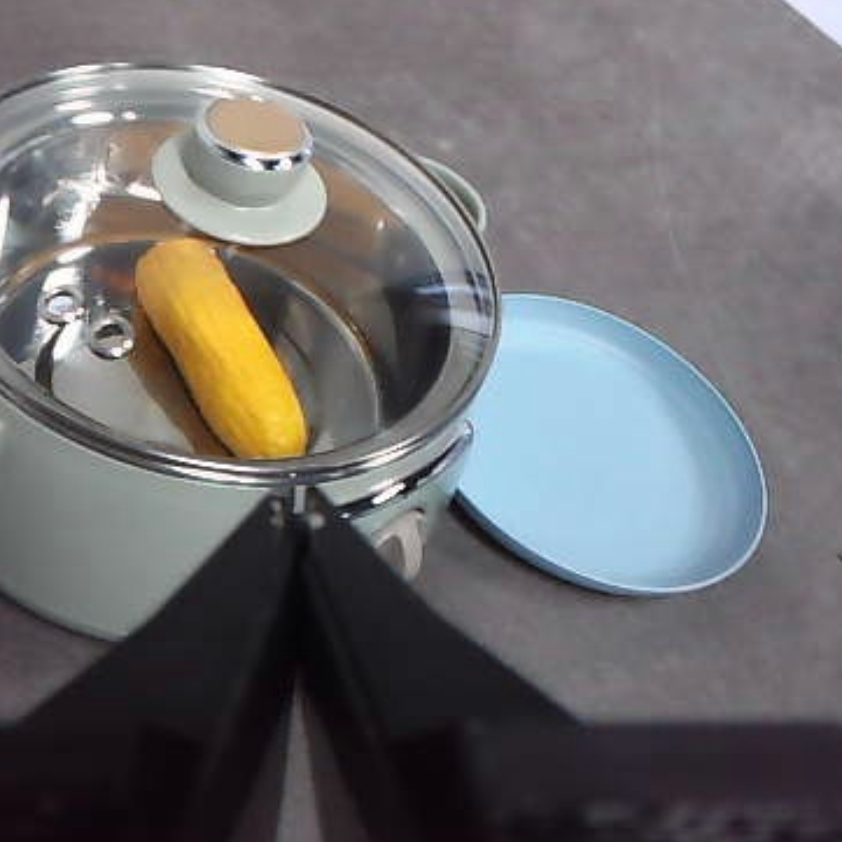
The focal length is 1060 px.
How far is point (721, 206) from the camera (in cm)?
80.9
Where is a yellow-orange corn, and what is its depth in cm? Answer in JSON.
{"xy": [218, 348], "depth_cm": 45.4}
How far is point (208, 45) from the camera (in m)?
0.80
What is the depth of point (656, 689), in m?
0.50
